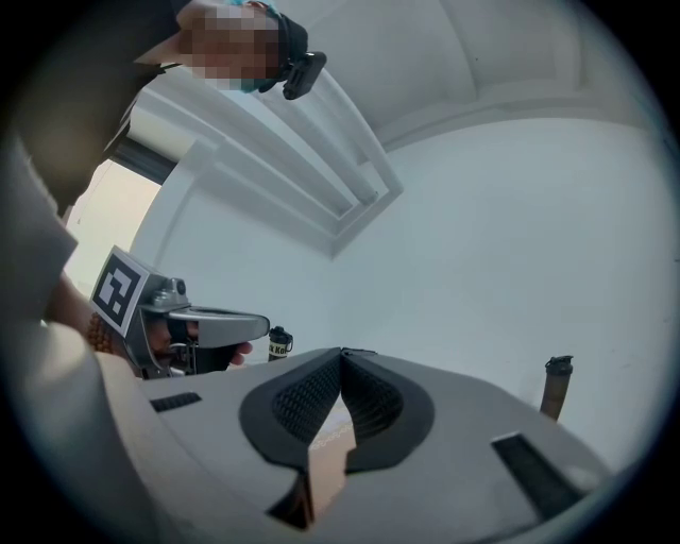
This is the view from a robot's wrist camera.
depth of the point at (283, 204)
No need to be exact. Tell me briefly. Roughly 906 mm.
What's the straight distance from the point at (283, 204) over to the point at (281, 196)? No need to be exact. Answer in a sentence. It's about 57 mm.
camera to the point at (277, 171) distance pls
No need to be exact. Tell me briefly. Depth: 871 mm.
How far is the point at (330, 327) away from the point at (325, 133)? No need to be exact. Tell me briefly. Around 1120 mm, point to point.
